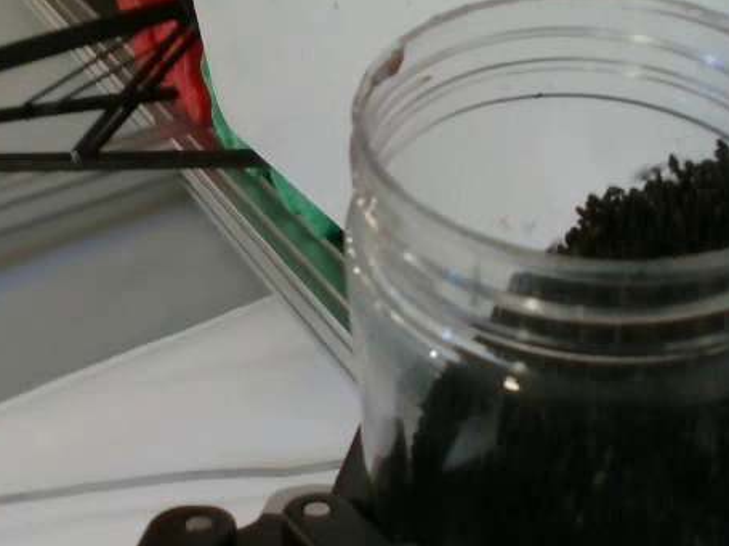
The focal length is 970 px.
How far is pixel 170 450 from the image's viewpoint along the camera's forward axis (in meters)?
0.779

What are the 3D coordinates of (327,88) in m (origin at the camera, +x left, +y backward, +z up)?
(0.022, -0.576, 0.109)

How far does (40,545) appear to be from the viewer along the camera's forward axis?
0.715 meters

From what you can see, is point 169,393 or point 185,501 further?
point 169,393

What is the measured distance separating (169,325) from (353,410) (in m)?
0.222

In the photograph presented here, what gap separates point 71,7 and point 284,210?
2.458 ft

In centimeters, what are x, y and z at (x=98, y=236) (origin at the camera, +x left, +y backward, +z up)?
(28.7, -104.3, 4.0)

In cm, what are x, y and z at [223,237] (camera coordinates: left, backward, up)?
(14.9, -102.2, 3.7)

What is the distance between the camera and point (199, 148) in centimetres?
105.7

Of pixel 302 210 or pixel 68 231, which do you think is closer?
pixel 302 210

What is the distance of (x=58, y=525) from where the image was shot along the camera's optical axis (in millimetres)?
728

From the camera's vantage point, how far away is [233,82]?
0.743 m

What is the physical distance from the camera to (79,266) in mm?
999

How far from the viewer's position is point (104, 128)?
0.790m

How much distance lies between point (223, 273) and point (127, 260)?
11.0 cm

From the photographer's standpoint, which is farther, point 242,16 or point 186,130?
point 186,130

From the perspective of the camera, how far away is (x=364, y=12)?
49.3cm

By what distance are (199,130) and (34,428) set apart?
1.301 feet

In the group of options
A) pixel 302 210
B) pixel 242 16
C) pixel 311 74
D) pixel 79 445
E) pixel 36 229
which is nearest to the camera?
pixel 311 74

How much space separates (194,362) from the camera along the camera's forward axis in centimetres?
86.5

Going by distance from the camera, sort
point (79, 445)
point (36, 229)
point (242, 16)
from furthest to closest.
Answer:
point (36, 229), point (79, 445), point (242, 16)

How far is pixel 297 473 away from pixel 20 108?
1.505 feet

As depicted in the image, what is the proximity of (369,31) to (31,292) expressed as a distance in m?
0.597
